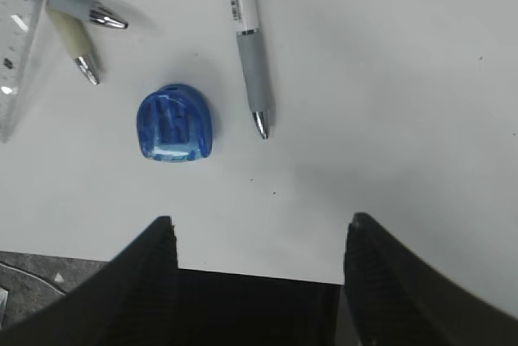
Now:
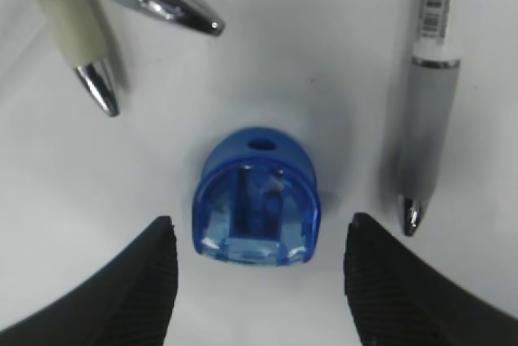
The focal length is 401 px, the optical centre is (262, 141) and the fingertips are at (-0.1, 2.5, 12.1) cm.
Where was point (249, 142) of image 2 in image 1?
[165, 88]
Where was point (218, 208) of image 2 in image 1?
[150, 129]
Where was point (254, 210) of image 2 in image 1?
[171, 128]
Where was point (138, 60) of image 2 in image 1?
[107, 53]
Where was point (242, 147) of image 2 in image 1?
[159, 90]
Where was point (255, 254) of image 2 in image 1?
[175, 154]
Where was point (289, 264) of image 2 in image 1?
[195, 159]
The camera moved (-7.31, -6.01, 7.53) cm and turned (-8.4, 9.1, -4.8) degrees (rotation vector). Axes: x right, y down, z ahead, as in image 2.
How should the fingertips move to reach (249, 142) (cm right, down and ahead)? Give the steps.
In image 1: (165, 88)
Lens distortion: small
Corrected for the turn = (165, 88) rotated by (8.4, -9.1, 4.8) degrees = (98, 10)
Parallax in x = 98 - 249 = -151 px
Pixels from centre = 98 - 262 = -164 px
Depth = (focal length * move right - pixels from centre * move ahead) / parallax = (401 * (-7.31) - (-164) * 7.53) / (-151) = (-2931.31 - (-1234.92)) / (-151) = -1696.39 / (-151) = 11.2 cm
Right of the camera = (x - centre x) * depth / focal length = (249 - 262) * 11.2 / 401 = -0.4 cm
Down from the camera = (y - centre y) * depth / focal length = (142 - 141) * 11.2 / 401 = 0.0 cm
Offset = (right, down, depth) - fingertips = (-0.4, 0.0, 11.2) - (-0.1, 2.5, 12.1) = (-0.3, -2.5, -0.9) cm
If I closed now, would that point be between the fingertips? no
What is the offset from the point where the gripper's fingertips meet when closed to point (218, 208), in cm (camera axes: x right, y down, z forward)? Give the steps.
In image 1: (150, 129)
Lens distortion: small
Corrected for the turn = (150, 129) rotated by (8.4, -9.1, 4.8) degrees = (79, 54)
Parallax in y = 54 - 208 = -154 px
Pixels from centre = 54 - 141 = -87 px
Depth = (focal length * move down - pixels from centre * move ahead) / parallax = (401 * (-6.01) - (-87) * 7.53) / (-154) = (-2410.01 - (-655.11)) / (-154) = -1754.9 / (-154) = 11.4 cm
Right of the camera = (x - centre x) * depth / focal length = (218 - 262) * 11.4 / 401 = -1.3 cm
Down from the camera = (y - centre y) * depth / focal length = (208 - 141) * 11.4 / 401 = 1.9 cm
Offset = (right, down, depth) - fingertips = (-1.3, 1.9, 11.4) - (-0.1, 2.5, 12.1) = (-1.2, -0.6, -0.7) cm
If I closed now, would that point be between the fingertips? yes
